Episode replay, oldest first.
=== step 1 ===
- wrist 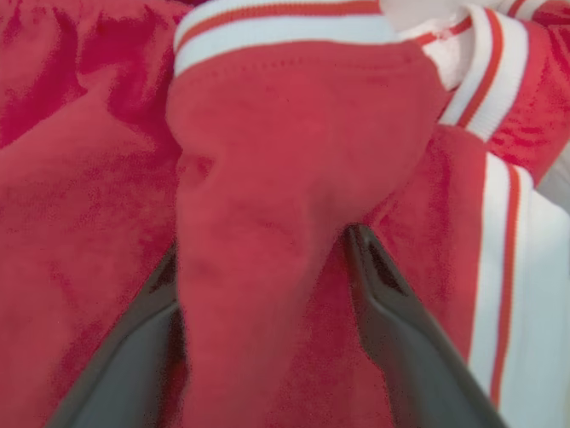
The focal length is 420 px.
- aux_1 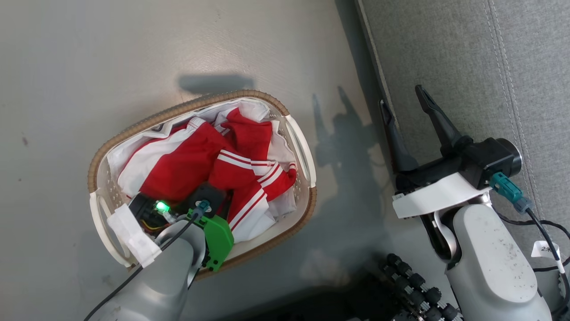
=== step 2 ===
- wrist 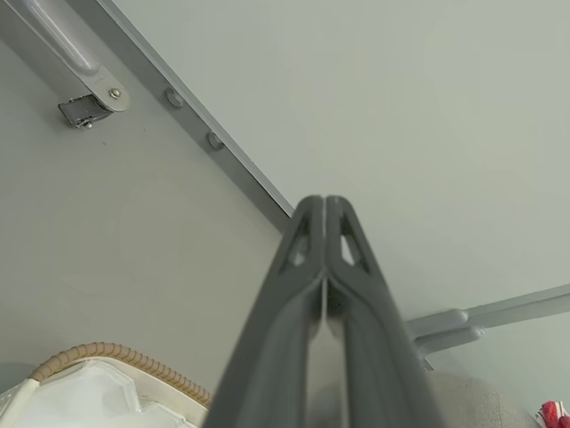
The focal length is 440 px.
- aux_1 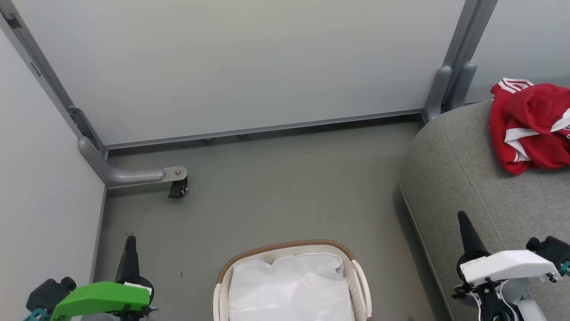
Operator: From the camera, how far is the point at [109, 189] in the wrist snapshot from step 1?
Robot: 9.7 cm
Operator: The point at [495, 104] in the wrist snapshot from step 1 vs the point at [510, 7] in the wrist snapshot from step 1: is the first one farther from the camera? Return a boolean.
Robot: false
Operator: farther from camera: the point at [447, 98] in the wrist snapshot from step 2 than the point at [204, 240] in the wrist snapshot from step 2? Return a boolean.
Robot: false
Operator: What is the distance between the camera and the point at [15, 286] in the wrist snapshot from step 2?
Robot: 47.7 cm
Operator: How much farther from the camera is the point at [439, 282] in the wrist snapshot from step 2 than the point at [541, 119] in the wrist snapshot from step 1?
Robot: 71.8 cm
